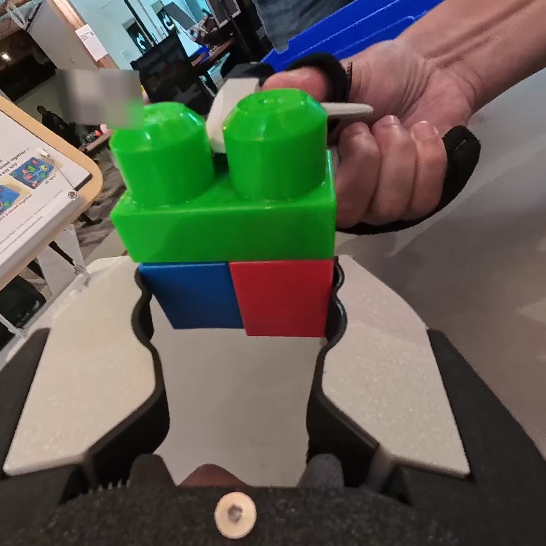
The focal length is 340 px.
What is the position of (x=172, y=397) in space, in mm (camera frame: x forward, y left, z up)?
(268, 85, -103)

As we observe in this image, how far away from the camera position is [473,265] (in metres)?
0.223

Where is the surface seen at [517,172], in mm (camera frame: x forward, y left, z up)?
(260, -171, 71)

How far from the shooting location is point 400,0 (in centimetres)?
45.7

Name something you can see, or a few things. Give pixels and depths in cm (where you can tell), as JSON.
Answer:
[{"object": "grey table", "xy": [491, 336], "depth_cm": 18.8}, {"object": "red block", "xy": [280, 297], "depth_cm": 11.3}, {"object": "green two-stud block", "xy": [226, 227], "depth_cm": 9.4}, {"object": "blue block", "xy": [194, 292], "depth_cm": 11.4}, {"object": "blue bin", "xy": [383, 22]}]

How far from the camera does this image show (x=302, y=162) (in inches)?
3.34

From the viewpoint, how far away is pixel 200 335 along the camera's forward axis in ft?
1.006

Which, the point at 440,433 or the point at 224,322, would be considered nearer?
the point at 440,433

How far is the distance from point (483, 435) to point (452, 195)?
0.511 ft

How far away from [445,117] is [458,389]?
169 mm

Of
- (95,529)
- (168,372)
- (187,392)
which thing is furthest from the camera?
(168,372)

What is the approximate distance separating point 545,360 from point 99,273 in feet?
1.921

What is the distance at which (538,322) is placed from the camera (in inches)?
7.16

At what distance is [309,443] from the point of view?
17.7 cm

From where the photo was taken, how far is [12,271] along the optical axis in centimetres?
38.8

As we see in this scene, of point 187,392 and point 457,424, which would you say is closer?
point 457,424

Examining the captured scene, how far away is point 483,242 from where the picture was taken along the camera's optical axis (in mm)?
231

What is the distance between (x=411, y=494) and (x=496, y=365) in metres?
0.148
